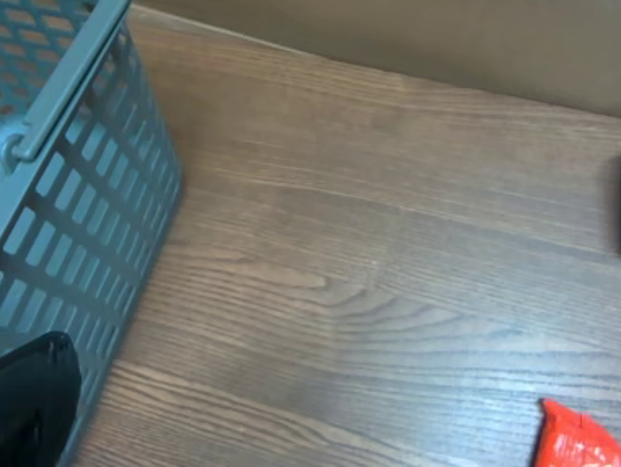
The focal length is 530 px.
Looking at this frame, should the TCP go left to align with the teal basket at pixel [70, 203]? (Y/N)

Y

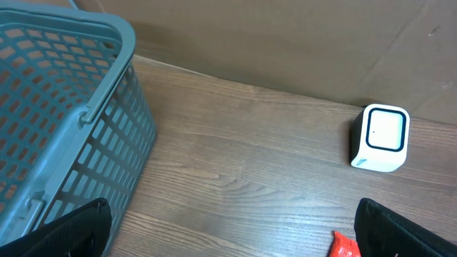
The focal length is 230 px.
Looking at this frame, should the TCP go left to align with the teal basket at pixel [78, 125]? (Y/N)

Y

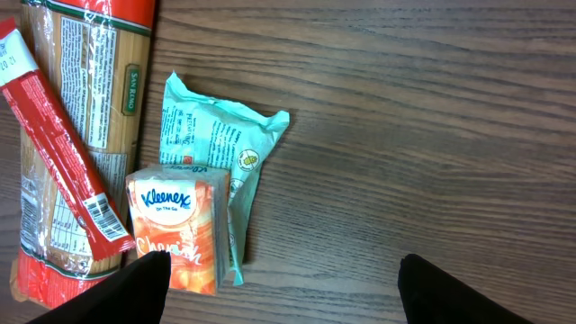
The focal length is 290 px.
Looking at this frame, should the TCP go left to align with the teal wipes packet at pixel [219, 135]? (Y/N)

Y

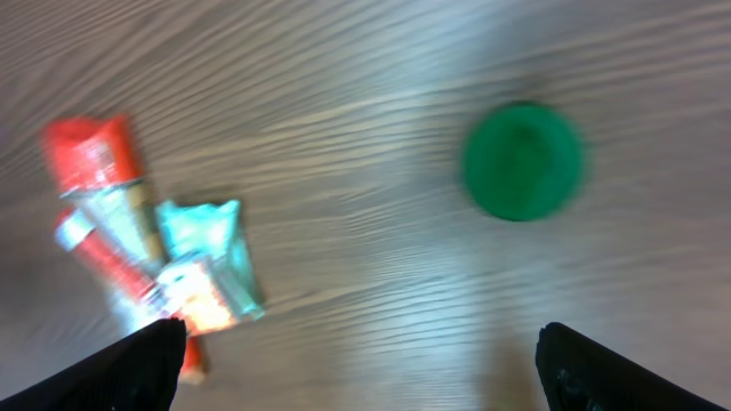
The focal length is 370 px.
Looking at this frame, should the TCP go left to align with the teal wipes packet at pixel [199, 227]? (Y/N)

Y

